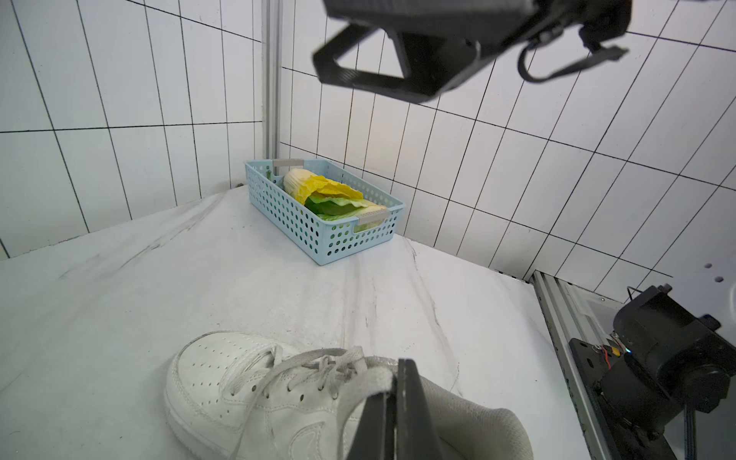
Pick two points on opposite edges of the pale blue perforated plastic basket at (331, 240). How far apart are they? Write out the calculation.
True span ≈ 29.6 cm
Edge pixels: (246, 168), (379, 243)
Span in pixels = √((379 - 246)² + (243 - 168)²) = 153 px
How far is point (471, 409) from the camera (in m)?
0.168
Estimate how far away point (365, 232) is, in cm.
46.9
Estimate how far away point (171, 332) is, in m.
0.271
